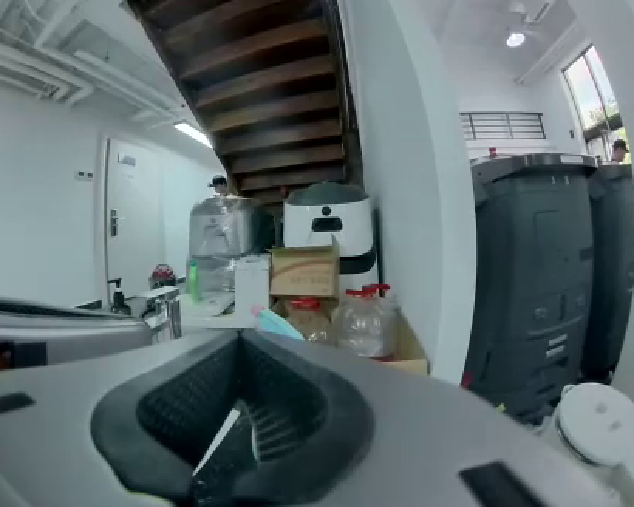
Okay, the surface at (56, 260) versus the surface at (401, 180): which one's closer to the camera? surface at (401, 180)
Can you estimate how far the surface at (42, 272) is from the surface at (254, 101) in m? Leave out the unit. 2.48
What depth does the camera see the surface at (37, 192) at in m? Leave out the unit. 1.05
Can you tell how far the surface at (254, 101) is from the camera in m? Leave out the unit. 1.62
